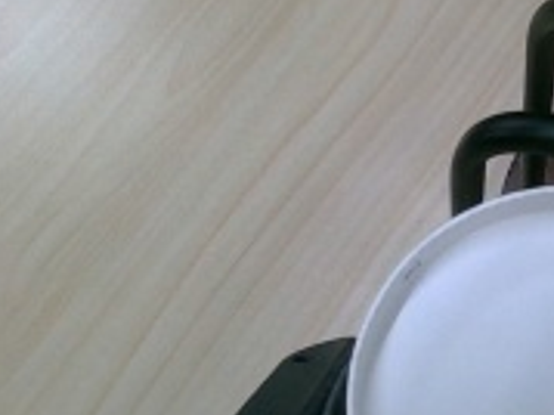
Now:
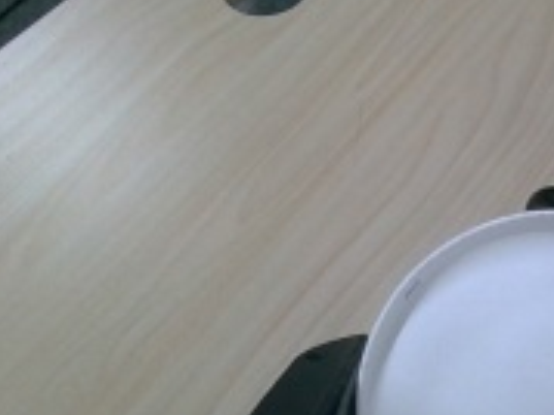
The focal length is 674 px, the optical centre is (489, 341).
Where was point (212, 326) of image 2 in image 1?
[139, 229]
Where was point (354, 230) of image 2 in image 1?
[312, 101]
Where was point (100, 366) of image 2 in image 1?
[3, 284]
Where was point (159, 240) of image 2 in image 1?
[67, 120]
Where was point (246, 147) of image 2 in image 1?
out of view
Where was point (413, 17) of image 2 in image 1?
out of view
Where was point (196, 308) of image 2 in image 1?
[118, 206]
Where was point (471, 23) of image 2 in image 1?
out of view
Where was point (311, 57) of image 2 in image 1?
out of view
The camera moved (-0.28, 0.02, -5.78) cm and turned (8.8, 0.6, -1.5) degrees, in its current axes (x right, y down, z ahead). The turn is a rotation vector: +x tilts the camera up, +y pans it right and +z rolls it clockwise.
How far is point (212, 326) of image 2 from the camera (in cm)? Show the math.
Same point in image 1: (139, 229)
Lens distortion: small
Corrected for the turn = (139, 229) rotated by (-8.8, -0.6, 1.5) degrees = (137, 324)
Parallax in x = 137 − 212 = -75 px
Pixels from centre = 137 − 489 = -352 px
Depth = (focal length × move right − pixels from centre × move ahead) / parallax = (674 × (-0.28) − (-352) × (-5.78)) / (-75) = (-188.72 − 2034.56) / (-75) = -2223.28 / (-75) = 29.6 cm
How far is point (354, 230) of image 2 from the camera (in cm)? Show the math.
Same point in image 1: (312, 101)
Lens distortion: small
Corrected for the turn = (312, 101) rotated by (-8.8, -0.6, 1.5) degrees = (317, 208)
Parallax in x = 317 − 354 = -37 px
Pixels from centre = 317 − 489 = -172 px
Depth = (focal length × move right − pixels from centre × move ahead) / parallax = (674 × (-0.28) − (-172) × (-5.78)) / (-37) = (-188.72 − 994.16) / (-37) = -1182.88 / (-37) = 32.0 cm
